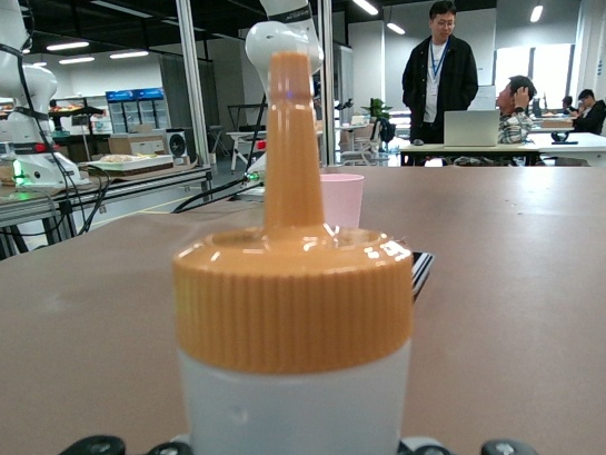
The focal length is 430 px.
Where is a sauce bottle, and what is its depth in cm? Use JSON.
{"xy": [295, 356], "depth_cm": 8.0}
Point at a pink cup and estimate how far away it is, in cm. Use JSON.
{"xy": [343, 201], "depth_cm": 49.4}
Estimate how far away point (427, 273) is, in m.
0.506
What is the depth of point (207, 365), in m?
0.084
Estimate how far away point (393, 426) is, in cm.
9.7
